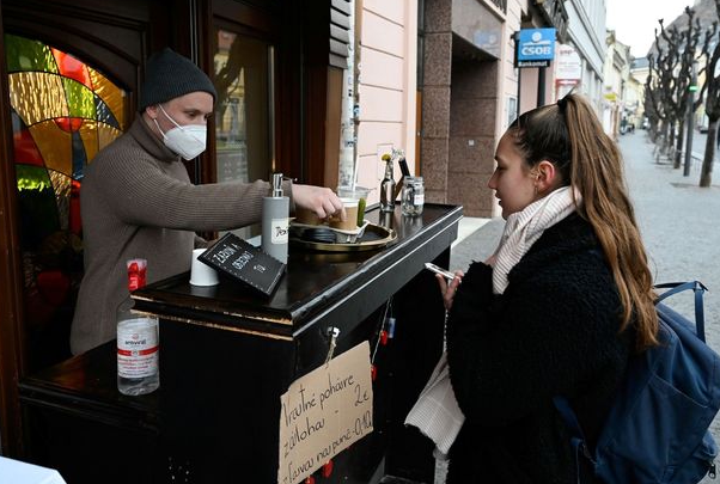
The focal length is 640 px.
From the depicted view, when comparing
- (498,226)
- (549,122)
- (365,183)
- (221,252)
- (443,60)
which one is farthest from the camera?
(498,226)

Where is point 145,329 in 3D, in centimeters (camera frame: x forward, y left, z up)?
(161, 54, -22)

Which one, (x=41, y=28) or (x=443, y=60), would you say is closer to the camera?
(x=41, y=28)

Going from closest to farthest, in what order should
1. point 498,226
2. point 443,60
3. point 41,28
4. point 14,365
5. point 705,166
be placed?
1. point 14,365
2. point 41,28
3. point 443,60
4. point 498,226
5. point 705,166

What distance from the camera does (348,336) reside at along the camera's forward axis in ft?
7.02

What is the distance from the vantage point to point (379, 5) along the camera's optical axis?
18.5ft

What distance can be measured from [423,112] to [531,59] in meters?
3.12

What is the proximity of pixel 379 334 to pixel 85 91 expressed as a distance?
174cm

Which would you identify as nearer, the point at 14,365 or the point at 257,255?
the point at 257,255

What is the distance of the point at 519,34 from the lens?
11.4m

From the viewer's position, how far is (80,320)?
217 centimetres

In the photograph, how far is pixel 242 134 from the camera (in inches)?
164

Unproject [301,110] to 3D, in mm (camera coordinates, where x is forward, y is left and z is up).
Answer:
(4387, 400, 906)

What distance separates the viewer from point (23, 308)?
7.05 ft

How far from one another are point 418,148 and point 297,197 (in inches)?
310

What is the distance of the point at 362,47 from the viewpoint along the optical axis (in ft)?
17.4

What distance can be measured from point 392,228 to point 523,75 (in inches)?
595

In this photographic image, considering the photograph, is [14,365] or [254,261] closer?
[254,261]

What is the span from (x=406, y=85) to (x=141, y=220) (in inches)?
196

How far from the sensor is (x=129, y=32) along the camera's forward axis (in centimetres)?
306

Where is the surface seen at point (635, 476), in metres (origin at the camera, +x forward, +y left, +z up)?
(1.59, -0.68, -0.58)

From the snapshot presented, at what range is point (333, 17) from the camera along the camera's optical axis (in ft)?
13.6

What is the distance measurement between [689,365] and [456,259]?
259 inches
